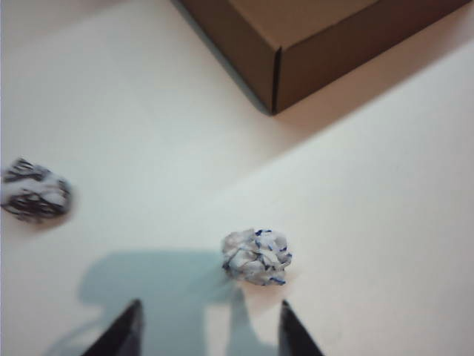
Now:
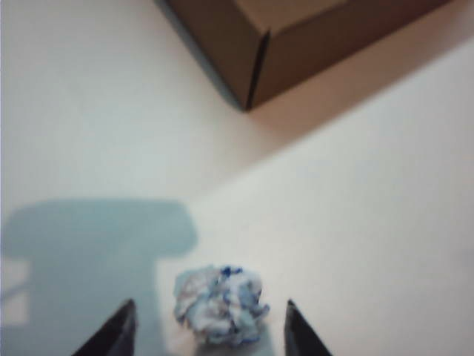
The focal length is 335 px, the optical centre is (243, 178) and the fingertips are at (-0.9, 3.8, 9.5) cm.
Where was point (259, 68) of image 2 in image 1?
[277, 77]
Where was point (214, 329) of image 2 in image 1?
[250, 267]
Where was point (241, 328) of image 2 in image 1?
[270, 266]
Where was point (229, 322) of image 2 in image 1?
[261, 262]
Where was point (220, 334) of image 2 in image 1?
[254, 270]
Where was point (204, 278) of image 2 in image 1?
[242, 236]
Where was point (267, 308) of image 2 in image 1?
[290, 256]
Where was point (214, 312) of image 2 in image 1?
[249, 254]
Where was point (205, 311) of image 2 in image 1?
[243, 253]
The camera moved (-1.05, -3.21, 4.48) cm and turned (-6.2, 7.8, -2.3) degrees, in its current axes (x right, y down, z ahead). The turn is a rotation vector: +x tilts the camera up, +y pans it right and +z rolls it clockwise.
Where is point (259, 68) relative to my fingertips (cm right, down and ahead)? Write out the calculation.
Match in image 1: (277, 77)
Lens distortion: small
With the camera's turn undone = (277, 77) rotated by (6.2, -7.8, 2.3) degrees = (237, 37)
Parallax in y = 37 − 68 = -31 px
Pixels from centre = 37 − 178 = -141 px
Depth = (focal length × move down − pixels from centre × move ahead) / parallax = (335 × (-3.21) − (-141) × 4.48) / (-31) = (-1075.35 − (-631.68)) / (-31) = -443.67 / (-31) = 14.3 cm
Right of the camera = (x − centre x) × depth / focal length = (259 − 243) × 14.3 / 335 = 0.7 cm
Down from the camera = (y − centre y) × depth / focal length = (68 − 178) × 14.3 / 335 = -4.7 cm
Offset = (right, down, depth) − fingertips = (0.7, -4.7, 14.3) − (-0.9, 3.8, 9.5) = (1.6, -8.5, 4.8) cm
Between the fingers? no
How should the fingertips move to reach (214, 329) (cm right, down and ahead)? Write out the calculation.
Match in image 1: (250, 267)
Lens distortion: small
With the camera's turn undone = (250, 267) rotated by (6.2, -7.8, 2.3) degrees = (202, 229)
Parallax in y = 229 − 329 = -100 px
Pixels from centre = 229 − 178 = 51 px
Depth = (focal length × move down − pixels from centre × move ahead) / parallax = (335 × (-3.21) − 51 × 4.48) / (-100) = (-1075.35 − 228.48) / (-100) = -1303.83 / (-100) = 13.0 cm
Right of the camera = (x − centre x) × depth / focal length = (214 − 243) × 13.0 / 335 = -1.1 cm
Down from the camera = (y − centre y) × depth / focal length = (329 − 178) × 13.0 / 335 = 5.9 cm
Offset = (right, down, depth) − fingertips = (-1.1, 5.9, 13.0) − (-0.9, 3.8, 9.5) = (-0.2, 2.1, 3.5) cm
Between the fingers? no
